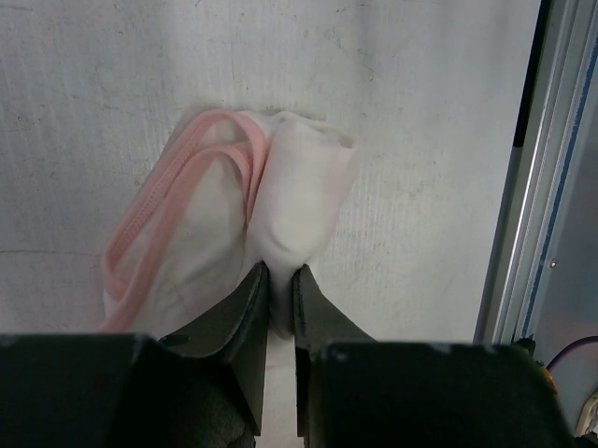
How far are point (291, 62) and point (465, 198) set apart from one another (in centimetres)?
16.0

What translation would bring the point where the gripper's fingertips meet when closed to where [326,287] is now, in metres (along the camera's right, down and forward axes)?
(0.021, 0.014, 0.044)

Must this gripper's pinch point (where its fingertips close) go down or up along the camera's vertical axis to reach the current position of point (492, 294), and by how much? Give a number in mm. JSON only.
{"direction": "down", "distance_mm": 41}

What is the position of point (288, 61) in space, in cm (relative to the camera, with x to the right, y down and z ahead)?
(-0.3, -6.6, 14.4)

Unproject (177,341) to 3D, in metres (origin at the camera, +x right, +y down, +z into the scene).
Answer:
(-0.023, 0.022, 0.072)

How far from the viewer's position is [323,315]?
91mm

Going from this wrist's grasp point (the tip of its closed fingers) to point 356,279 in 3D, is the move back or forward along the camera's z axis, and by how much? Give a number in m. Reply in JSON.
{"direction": "forward", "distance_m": 0.056}

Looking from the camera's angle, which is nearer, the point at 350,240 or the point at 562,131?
the point at 350,240

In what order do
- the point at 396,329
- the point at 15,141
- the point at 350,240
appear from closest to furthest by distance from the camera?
the point at 15,141, the point at 350,240, the point at 396,329

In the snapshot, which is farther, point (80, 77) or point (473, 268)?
point (473, 268)

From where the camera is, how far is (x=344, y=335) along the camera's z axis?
0.08 metres

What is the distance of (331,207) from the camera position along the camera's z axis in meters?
0.14

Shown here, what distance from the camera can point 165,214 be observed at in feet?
0.43

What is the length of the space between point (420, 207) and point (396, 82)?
7.5 centimetres

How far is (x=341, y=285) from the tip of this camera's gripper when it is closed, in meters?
0.06

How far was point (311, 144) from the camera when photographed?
128 mm

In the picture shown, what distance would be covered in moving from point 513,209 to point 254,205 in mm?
244

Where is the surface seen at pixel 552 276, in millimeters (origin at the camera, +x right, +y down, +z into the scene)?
(263, 50, 373)

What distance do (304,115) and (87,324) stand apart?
11.6 centimetres

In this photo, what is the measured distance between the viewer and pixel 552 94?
268 mm

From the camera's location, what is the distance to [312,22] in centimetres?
14.6

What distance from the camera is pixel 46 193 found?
11.2 centimetres

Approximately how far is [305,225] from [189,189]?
4.4 centimetres

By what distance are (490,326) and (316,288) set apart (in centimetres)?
28.2

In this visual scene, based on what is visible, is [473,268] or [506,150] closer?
[506,150]

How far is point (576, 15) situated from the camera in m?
0.26

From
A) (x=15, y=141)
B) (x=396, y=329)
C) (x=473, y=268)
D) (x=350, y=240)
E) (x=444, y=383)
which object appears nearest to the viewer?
(x=444, y=383)
